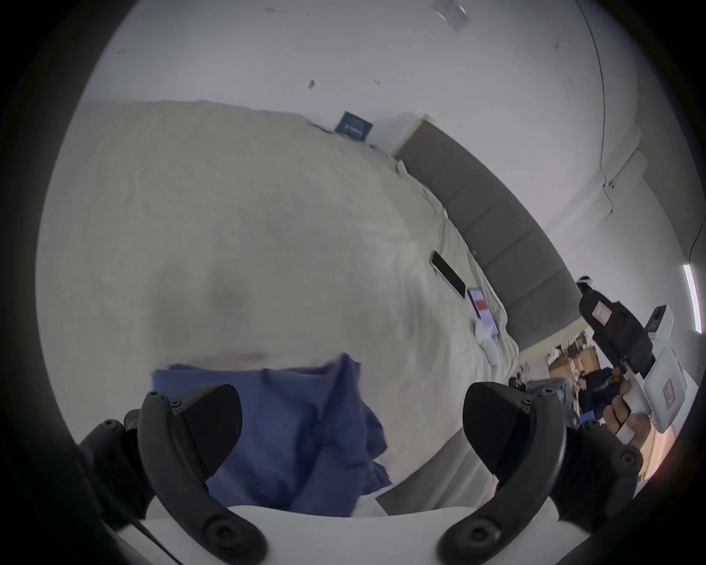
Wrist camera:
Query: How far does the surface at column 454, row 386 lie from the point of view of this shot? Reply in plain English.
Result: It's about 34.9 centimetres away.
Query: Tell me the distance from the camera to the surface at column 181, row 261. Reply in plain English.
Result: I'd say 20.6 centimetres.
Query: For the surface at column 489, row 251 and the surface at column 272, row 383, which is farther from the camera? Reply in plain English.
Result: The surface at column 489, row 251 is further.
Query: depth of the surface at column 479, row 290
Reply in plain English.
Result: Maybe 61.4 centimetres.
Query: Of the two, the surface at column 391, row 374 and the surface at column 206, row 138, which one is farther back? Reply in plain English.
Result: The more distant is the surface at column 206, row 138.
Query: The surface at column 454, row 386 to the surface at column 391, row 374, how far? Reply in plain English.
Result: Estimated: 16.6 centimetres.
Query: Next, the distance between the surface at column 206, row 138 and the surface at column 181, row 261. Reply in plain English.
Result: approx 38.0 centimetres
